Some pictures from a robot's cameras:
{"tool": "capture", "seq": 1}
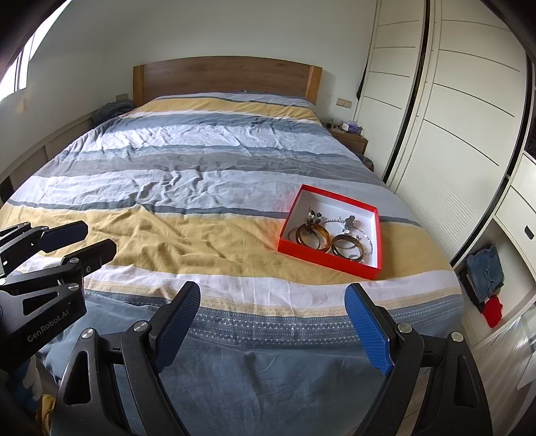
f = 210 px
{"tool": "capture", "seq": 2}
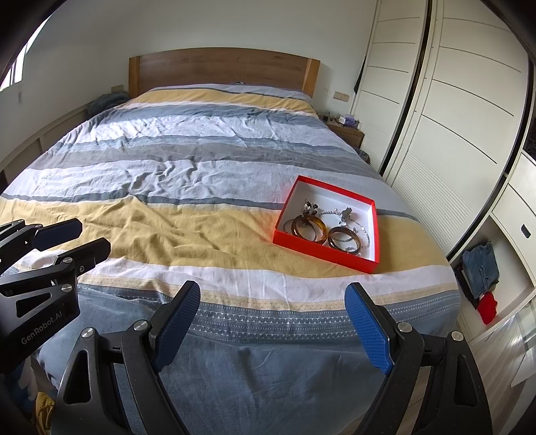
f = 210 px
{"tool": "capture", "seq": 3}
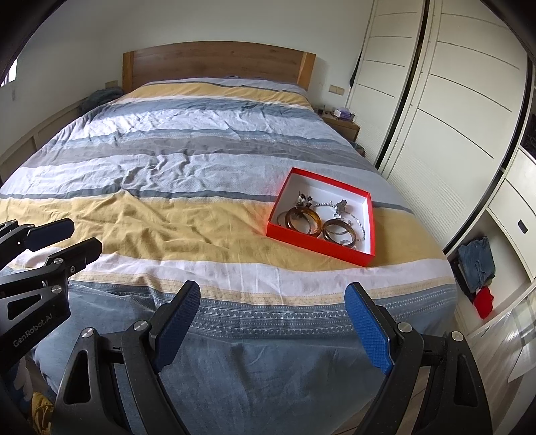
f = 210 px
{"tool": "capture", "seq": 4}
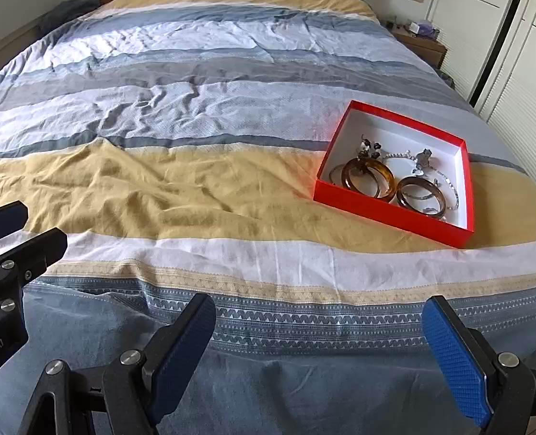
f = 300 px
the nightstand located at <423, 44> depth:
143.7 cm.
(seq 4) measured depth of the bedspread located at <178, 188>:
35.8 cm.
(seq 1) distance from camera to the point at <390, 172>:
148.2 cm.
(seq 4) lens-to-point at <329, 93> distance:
52.4 cm.
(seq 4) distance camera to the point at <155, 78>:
55.5 cm.
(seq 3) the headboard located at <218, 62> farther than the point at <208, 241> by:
103.3 cm.
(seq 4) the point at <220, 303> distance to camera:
25.3 cm.
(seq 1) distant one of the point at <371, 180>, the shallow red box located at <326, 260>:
The point at <371, 180>.
